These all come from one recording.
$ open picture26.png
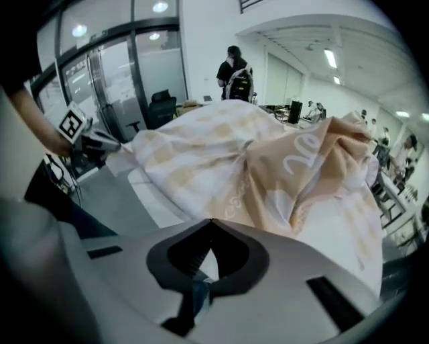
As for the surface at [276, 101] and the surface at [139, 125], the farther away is the surface at [276, 101].
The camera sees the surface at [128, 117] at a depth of 1.62 m.
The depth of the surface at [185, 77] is 1.66 m.
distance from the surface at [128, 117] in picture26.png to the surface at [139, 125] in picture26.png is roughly 0.31 m
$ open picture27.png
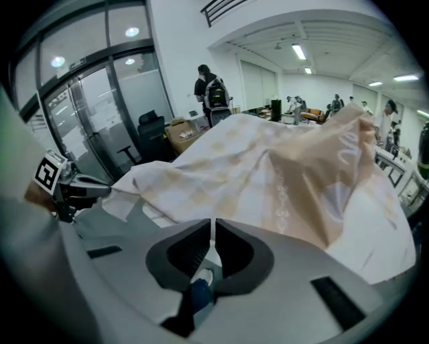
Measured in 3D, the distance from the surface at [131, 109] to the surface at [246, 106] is 3.31 m.
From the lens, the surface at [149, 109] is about 1.76 m away.
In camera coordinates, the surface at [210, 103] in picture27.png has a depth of 1.26 m.
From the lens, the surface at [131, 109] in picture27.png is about 1.52 m away.
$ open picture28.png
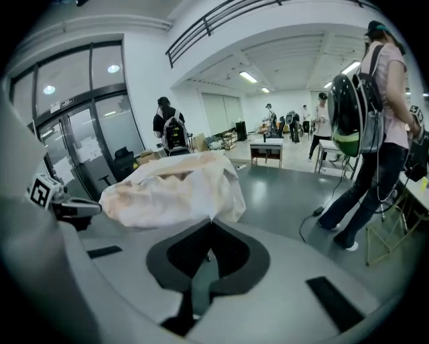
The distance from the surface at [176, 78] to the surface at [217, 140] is 2.55 m.
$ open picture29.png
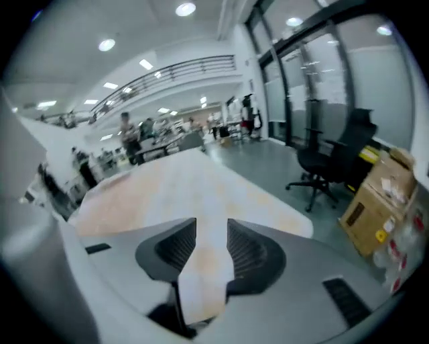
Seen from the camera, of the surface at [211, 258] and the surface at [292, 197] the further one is the surface at [292, 197].
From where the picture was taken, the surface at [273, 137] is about 3.02 m away.
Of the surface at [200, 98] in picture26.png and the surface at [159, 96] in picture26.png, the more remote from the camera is the surface at [200, 98] in picture26.png.
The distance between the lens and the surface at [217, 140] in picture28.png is 3.96 m.
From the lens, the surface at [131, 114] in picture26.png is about 1.62 m away.
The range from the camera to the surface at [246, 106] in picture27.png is 3.06 m.
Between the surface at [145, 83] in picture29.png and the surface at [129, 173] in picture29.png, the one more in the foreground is the surface at [129, 173] in picture29.png.
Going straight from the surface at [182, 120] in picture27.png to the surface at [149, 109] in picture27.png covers 0.82 m.
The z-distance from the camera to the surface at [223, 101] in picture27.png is 1.28 m.
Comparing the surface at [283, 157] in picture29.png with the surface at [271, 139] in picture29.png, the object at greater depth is the surface at [271, 139] in picture29.png.
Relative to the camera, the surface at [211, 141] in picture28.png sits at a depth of 3.64 m.
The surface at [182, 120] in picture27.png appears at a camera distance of 1.78 m.
